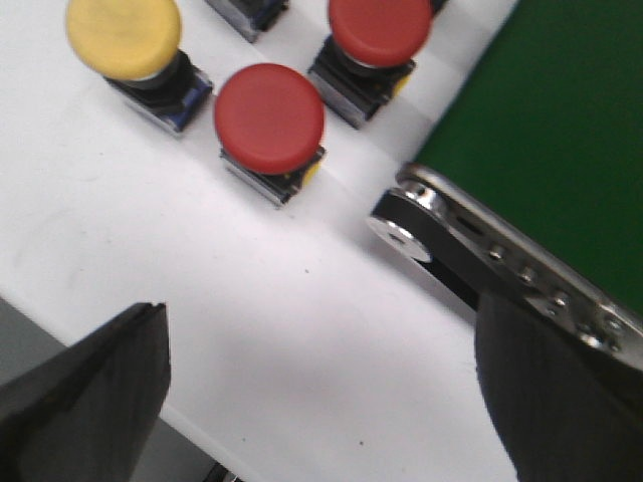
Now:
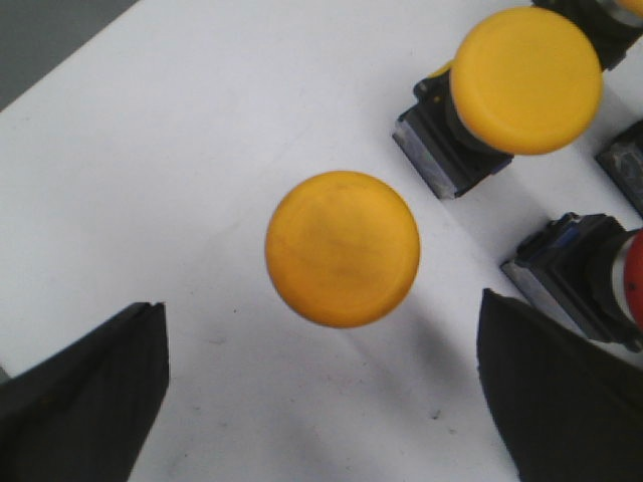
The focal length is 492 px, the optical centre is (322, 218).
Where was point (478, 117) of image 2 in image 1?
out of view
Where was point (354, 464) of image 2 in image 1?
[214, 250]
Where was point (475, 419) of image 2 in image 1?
[304, 202]
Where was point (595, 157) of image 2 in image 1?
out of view
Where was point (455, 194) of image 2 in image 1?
[252, 26]
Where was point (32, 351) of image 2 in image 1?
out of view
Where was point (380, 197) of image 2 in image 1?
out of view
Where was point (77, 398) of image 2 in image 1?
on the gripper
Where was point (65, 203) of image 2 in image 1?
out of view
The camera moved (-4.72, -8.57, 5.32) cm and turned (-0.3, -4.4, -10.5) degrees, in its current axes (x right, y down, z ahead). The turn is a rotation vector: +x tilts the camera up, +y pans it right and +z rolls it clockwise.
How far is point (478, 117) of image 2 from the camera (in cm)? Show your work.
Same point in image 1: out of view, so can't triangulate
Estimated depth ≈ 12.5 cm
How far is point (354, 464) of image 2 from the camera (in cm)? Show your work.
Same point in image 1: (214, 250)
Lens distortion: small
Corrected for the turn = (214, 250) rotated by (0.3, 4.4, 10.5) degrees = (249, 230)
Shift in y = 230 - 464 = -234 px
Pixels from centre = 230 - 218 = 12 px
Depth = (focal length · move down - pixels from centre · move ahead) / shift = (492 · (-8.57) - 12 · 5.32) / (-234) = (-4216.44 - 63.84) / (-234) = -4280.28 / (-234) = 18.3 cm
